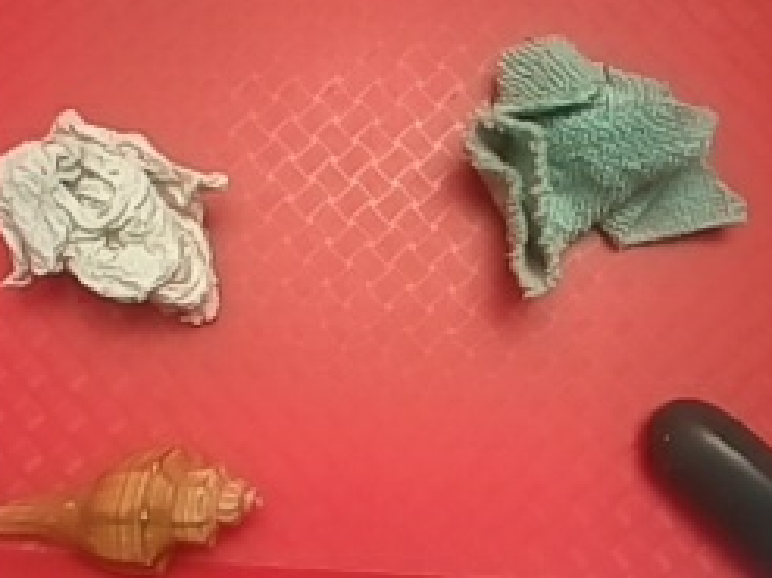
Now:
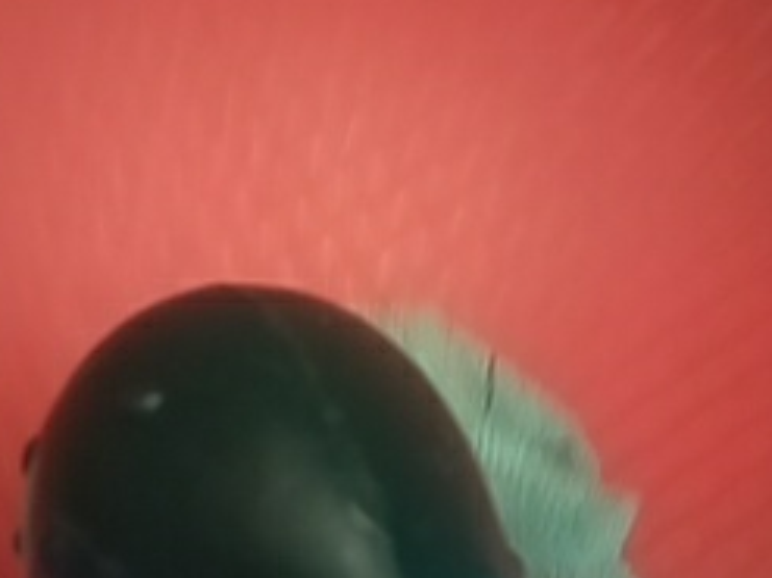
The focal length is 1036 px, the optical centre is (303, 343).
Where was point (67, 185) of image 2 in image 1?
[306, 24]
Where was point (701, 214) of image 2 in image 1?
out of view
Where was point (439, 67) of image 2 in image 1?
out of view
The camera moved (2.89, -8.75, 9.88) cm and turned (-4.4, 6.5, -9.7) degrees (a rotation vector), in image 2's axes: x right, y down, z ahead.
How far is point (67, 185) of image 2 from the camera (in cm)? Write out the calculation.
Same point in image 1: (306, 24)
Lens distortion: small
With the camera's turn undone = (306, 24) rotated by (4.4, -6.5, 9.7) degrees = (249, -71)
Parallax in y = -71 - 185 = -256 px
Pixels from centre = -71 - 343 = -414 px
Depth = (focal length * move down - pixels from centre * move ahead) / parallax = (1036 * (-8.75) - (-414) * 9.88) / (-256) = (-9065 - (-4090.32)) / (-256) = -4974.68 / (-256) = 19.4 cm
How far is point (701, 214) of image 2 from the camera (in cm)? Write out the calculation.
Same point in image 1: out of view, so can't triangulate
Estimated depth: about 20.8 cm
